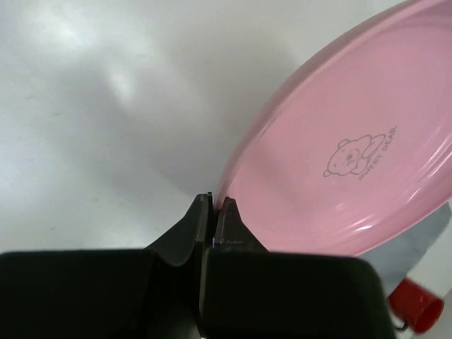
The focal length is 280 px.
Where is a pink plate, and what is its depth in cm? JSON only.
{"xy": [342, 162], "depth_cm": 17.8}
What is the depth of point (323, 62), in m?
0.10
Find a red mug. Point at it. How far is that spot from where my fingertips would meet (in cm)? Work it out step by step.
Where the fingertips would meet: pixel (214, 203), depth ≈ 14.9 cm
Red mug: pixel (413, 304), depth ≈ 52.8 cm
Ahead = object depth - fingertip depth = 52.8 - 14.9 = 37.9 cm
Right of the fingertips ≈ 36.7 cm
Down from the fingertips ≈ 23.7 cm
Distance = √(ahead² + right² + down²) = √(37.9² + 36.7² + 23.7²) = 57.8 cm
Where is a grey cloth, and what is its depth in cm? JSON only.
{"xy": [393, 259], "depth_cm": 57.1}
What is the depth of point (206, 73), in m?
0.28
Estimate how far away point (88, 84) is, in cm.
24.7
